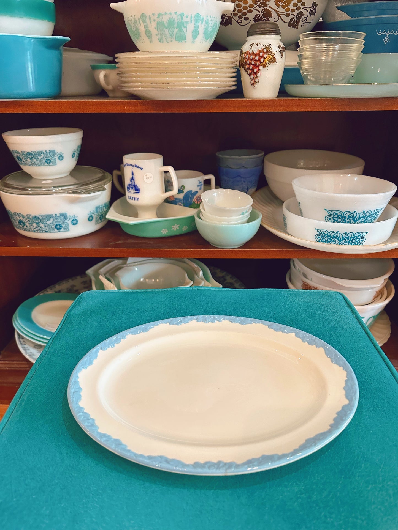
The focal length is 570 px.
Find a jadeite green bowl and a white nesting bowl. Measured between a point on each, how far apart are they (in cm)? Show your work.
Jadeite green bowl: at (229, 231), depth ~ 108.3 cm
White nesting bowl: at (305, 166), depth ~ 130.9 cm
Offset across the image ~ 24.9 cm
Depth offset = 130.9 - 108.3 = 22.6 cm
Total distance = sqrt(offset across the image**2 + depth offset**2) = sqrt(24.9**2 + 22.6**2) = 33.6 cm
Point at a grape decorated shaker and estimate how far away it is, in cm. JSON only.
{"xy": [262, 61], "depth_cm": 100.5}
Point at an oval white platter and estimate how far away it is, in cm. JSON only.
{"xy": [212, 394], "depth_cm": 70.9}
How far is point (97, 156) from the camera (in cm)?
137.8
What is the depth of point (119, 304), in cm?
87.6
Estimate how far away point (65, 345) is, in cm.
79.2
